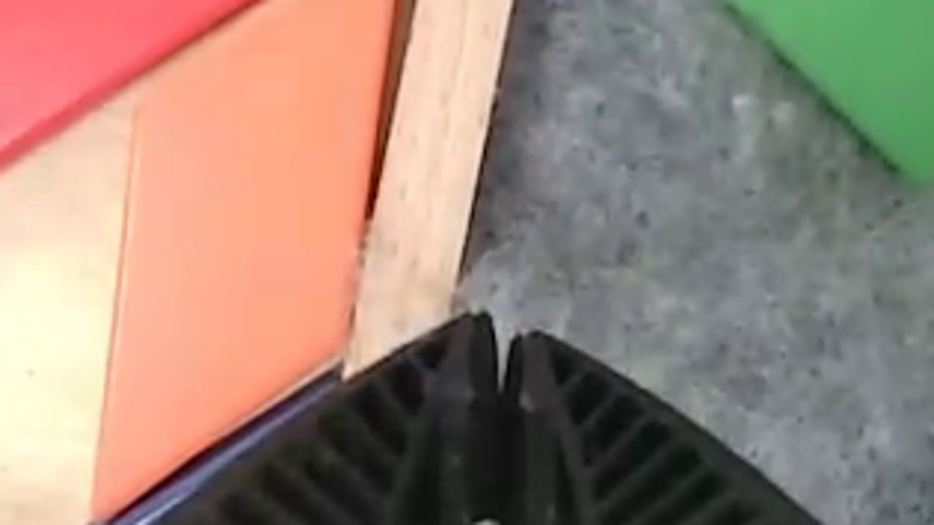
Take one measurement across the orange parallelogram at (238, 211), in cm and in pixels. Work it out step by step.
Physical size ≈ 2.5 cm
Edge pixels: (129, 195), (363, 231)
Size in pixels = √((363 - 129)² + (231 - 195)²) = 237 px
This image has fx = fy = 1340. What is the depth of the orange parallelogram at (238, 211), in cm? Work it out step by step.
Depth = focal length · physical size / size in pixels = 1340 · 2.5 / 237 = 14.1 cm
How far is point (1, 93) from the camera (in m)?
0.143
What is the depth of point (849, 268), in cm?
16.2
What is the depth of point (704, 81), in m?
0.157
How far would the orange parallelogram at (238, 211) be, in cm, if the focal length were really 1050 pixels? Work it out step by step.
Depth = focal length · physical size / size in pixels = 1050 · 2.5 / 237 = 11.1 cm
